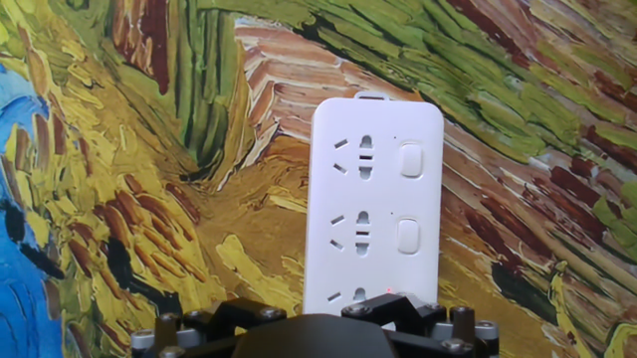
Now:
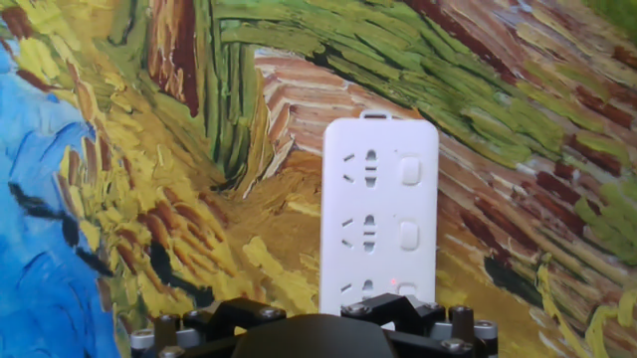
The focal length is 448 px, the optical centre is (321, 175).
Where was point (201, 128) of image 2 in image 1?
[171, 107]
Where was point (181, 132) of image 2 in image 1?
[148, 111]
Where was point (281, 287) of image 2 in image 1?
[259, 295]
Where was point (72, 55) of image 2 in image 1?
[24, 18]
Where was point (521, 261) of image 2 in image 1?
[533, 269]
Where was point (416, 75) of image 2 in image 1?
[418, 52]
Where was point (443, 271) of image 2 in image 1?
[445, 280]
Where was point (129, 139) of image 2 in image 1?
[88, 118]
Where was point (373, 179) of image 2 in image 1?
[368, 170]
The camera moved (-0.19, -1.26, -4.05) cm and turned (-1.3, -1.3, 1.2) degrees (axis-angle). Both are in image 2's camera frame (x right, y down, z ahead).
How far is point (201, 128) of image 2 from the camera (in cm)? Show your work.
In image 1: (171, 107)
Lens distortion: small
Without the rotation = (171, 107) rotated by (1.3, 1.3, -1.2) degrees = (180, 100)
Parallax in y = 100 - 128 = -28 px
Pixels from centre = 100 - 175 = -75 px
Depth = (focal length · move down - pixels from centre · move ahead) / parallax = (448 · (-1.26) - (-75) · (-4.05)) / (-28) = (-564.48 - 303.75) / (-28) = -868.23 / (-28) = 31.0 cm
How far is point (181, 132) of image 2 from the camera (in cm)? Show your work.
In image 1: (148, 111)
Lens distortion: small
Without the rotation = (148, 111) rotated by (1.3, 1.3, -1.2) degrees = (158, 105)
Parallax in y = 105 - 132 = -27 px
Pixels from centre = 105 - 175 = -70 px
Depth = (focal length · move down - pixels from centre · move ahead) / parallax = (448 · (-1.26) - (-70) · (-4.05)) / (-27) = (-564.48 - 283.5) / (-27) = -847.98 / (-27) = 31.4 cm
